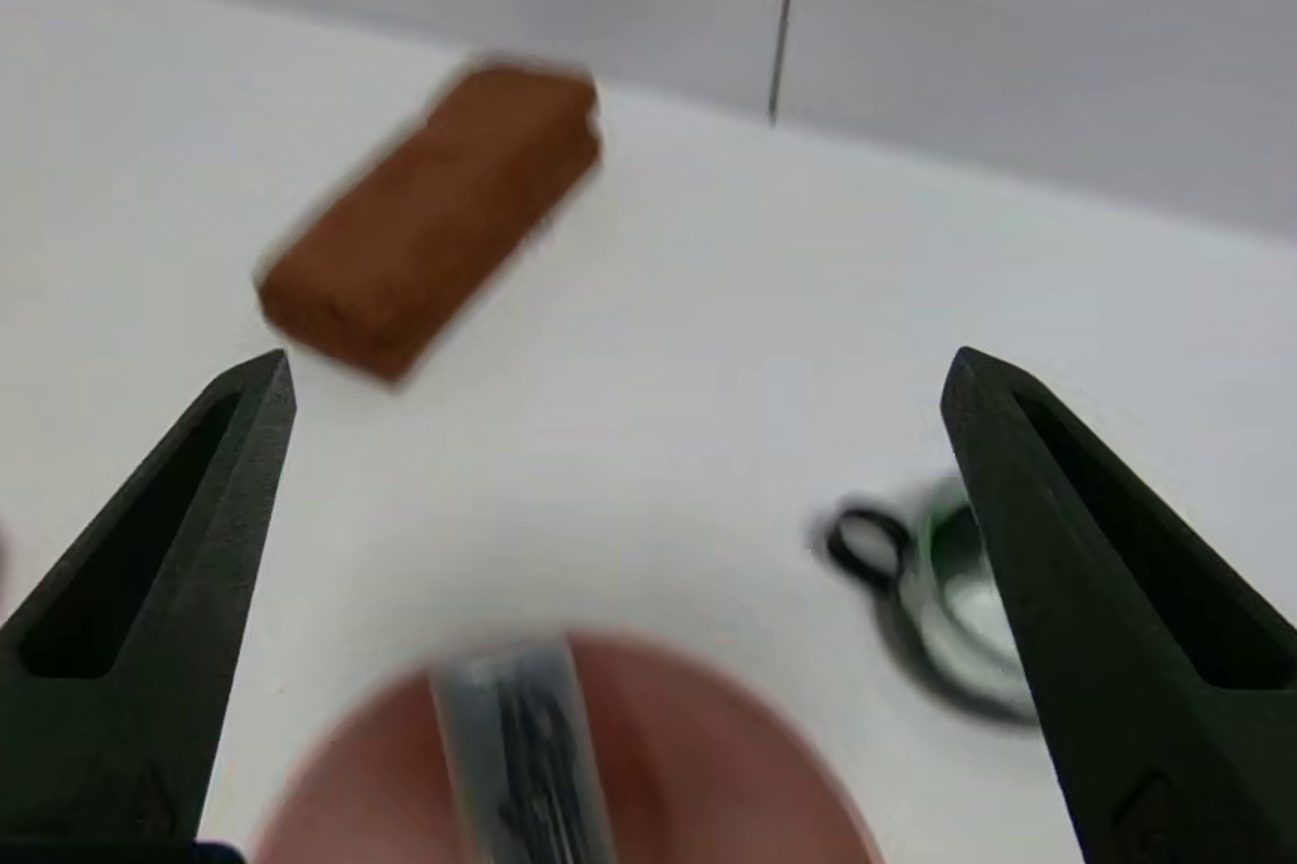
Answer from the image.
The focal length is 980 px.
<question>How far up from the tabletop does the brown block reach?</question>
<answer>approximately 47 mm</answer>
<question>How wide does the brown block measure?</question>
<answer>approximately 74 mm</answer>
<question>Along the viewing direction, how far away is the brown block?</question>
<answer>approximately 399 mm</answer>
